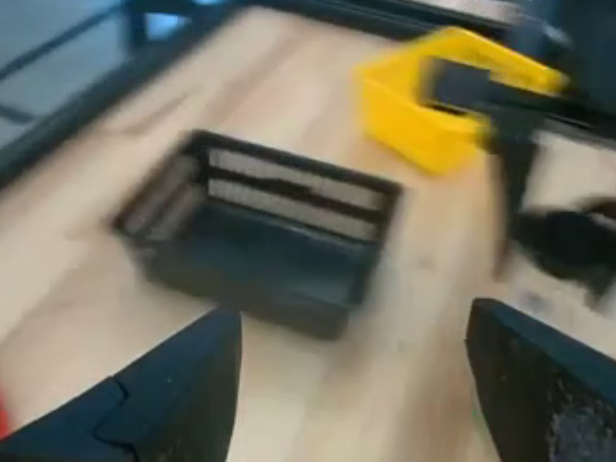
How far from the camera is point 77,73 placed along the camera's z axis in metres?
2.183

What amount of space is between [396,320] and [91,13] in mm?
2636

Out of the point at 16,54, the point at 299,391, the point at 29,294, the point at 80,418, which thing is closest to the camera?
the point at 80,418

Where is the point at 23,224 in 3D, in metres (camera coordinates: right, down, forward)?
(-0.197, -0.004, 0.397)

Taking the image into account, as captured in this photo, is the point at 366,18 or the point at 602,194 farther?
the point at 366,18

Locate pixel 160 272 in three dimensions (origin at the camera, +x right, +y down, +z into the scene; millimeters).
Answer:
(-87, 25, 341)

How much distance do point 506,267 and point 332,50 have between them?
395 mm

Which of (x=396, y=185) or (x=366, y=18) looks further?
(x=366, y=18)

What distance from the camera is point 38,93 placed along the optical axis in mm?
2061

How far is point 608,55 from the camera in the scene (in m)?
0.207

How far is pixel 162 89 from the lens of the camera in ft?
1.761

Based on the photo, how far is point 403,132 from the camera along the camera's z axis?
0.463m

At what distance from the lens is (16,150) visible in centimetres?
43.4

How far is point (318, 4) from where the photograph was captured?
0.666 metres

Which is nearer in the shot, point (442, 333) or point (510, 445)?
point (510, 445)

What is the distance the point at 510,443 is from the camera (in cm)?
8.9

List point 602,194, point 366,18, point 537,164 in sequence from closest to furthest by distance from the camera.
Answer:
point 537,164
point 602,194
point 366,18

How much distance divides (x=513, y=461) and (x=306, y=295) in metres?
0.215

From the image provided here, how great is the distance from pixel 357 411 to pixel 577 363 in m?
0.249

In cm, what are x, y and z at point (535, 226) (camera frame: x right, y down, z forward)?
(11.4, -0.2, 28.7)

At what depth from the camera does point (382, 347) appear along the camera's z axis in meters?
0.344

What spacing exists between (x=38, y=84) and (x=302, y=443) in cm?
216.7

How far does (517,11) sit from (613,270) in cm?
48.3
